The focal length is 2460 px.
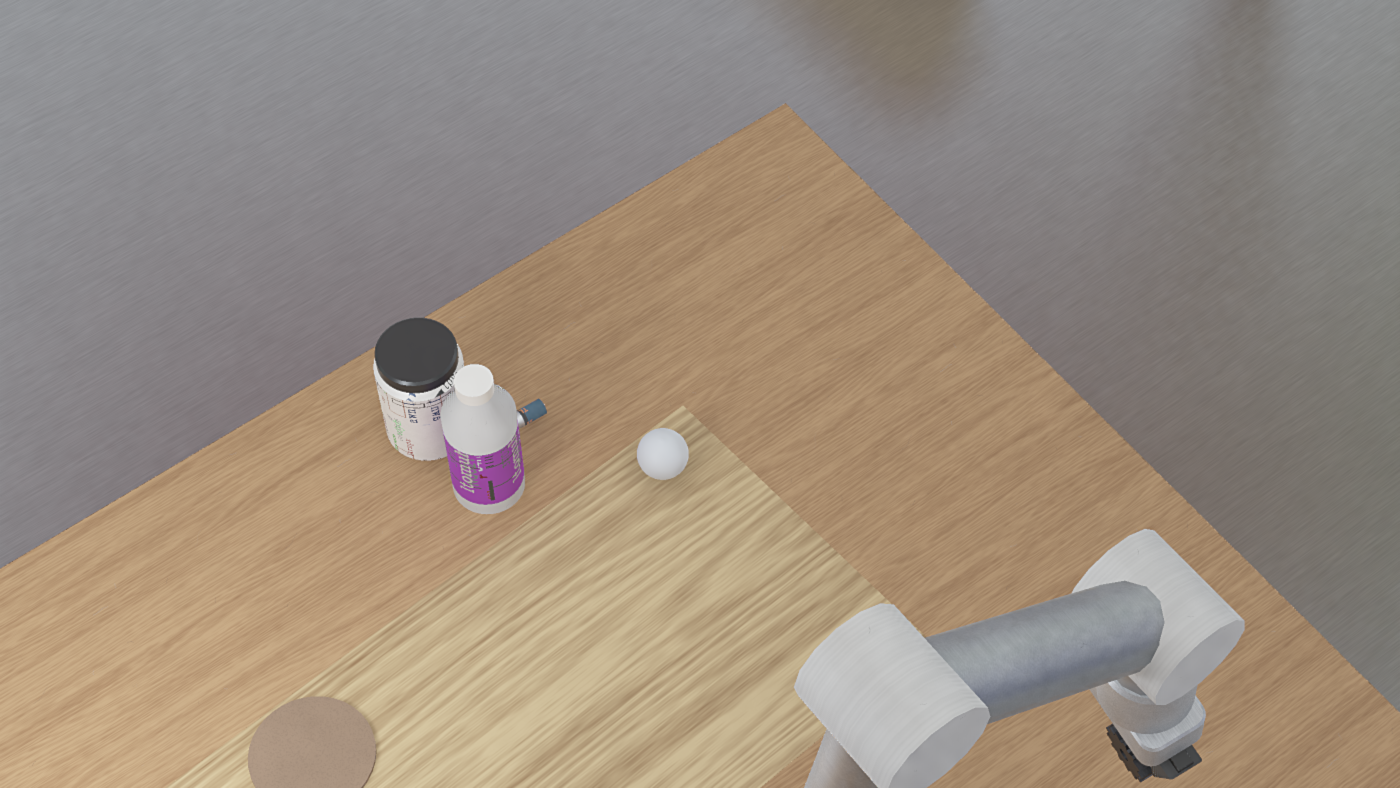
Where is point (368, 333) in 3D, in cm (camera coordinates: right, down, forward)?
(-41.8, -7.6, 310.2)

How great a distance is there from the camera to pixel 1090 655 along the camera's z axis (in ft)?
4.562

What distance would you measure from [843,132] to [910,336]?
1227 mm

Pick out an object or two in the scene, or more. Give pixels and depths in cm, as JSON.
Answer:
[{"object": "ball", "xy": [662, 454], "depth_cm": 197.8}]

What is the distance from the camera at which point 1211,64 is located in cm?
333.8

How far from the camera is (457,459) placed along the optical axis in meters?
1.935

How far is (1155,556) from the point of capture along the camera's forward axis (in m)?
1.459

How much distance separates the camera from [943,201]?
321.2 cm

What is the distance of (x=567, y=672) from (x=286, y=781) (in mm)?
230

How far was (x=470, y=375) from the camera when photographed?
1886mm

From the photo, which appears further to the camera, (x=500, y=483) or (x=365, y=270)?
(x=365, y=270)

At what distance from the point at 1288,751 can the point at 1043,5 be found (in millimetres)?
1727

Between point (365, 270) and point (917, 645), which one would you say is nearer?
point (917, 645)

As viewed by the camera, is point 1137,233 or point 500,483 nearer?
point 500,483

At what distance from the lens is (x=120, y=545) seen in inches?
77.95

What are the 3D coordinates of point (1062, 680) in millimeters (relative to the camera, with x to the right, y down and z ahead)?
(203, 160, 1377)

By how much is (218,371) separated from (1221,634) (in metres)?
1.873

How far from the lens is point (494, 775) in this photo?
1866 millimetres
